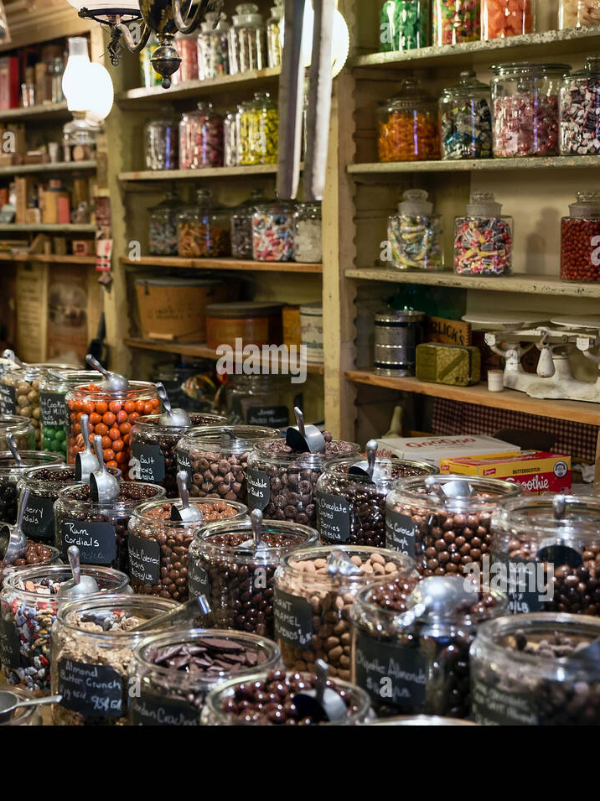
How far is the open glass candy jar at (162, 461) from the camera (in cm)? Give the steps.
Opposite edges: (132, 425), (225, 424)
True span ~ 18.5 cm
Span in the image = sqrt((225 - 132)**2 + (425 - 424)**2) = 93 px
Focal length ~ 1070 px
Distance from the camera = focal length * true span / span in the image = 1070 * 18.5 / 93 = 212.8 cm
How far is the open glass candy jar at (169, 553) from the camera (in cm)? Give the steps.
Opposite edges: (129, 519), (246, 518)
True span ~ 18.2 cm
Span in the image = sqrt((246 - 129)**2 + (519 - 518)**2) = 117 px
Distance from the camera = focal length * true span / span in the image = 1070 * 18.2 / 117 = 166.4 cm
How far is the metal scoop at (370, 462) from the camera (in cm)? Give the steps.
Opposite edges: (374, 439), (360, 477)
True span ~ 6.4 cm
Span in the image = sqrt((374 - 360)**2 + (477 - 439)**2) = 40 px
Distance from the camera = focal length * true span / span in the image = 1070 * 6.4 / 40 = 171.2 cm
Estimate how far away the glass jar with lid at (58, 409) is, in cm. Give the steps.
Opposite edges: (81, 369), (42, 449)
True span ~ 20.9 cm
Span in the image = sqrt((81 - 42)**2 + (449 - 369)**2) = 89 px
Distance from the camera = focal length * true span / span in the image = 1070 * 20.9 / 89 = 251.3 cm
